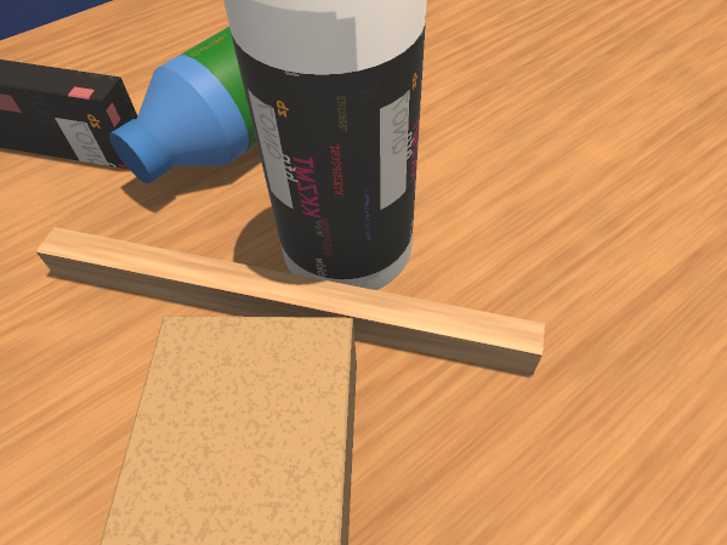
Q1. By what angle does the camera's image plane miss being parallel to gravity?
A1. 55°

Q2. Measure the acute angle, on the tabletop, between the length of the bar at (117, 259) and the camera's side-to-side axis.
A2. 14°

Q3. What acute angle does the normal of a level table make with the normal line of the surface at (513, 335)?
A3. 0°

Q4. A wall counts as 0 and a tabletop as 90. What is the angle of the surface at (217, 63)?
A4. 72°

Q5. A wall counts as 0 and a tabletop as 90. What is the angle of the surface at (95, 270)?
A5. 1°

